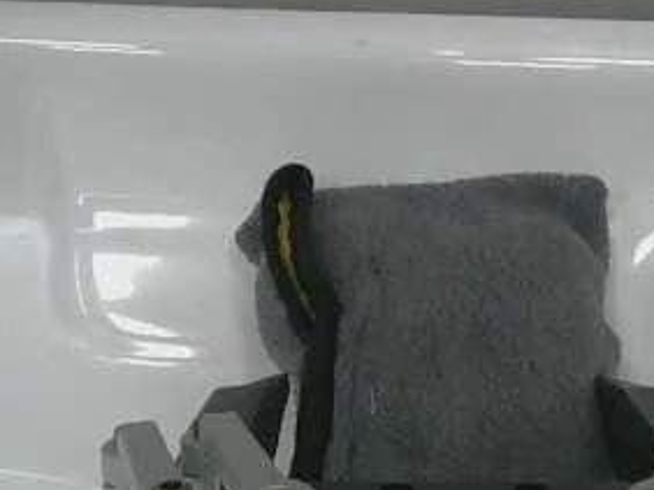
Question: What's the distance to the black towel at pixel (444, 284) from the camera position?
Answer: 22.7 cm.

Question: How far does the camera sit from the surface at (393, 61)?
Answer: 26.6 cm.

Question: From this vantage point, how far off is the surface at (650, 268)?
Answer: 25.8 cm.

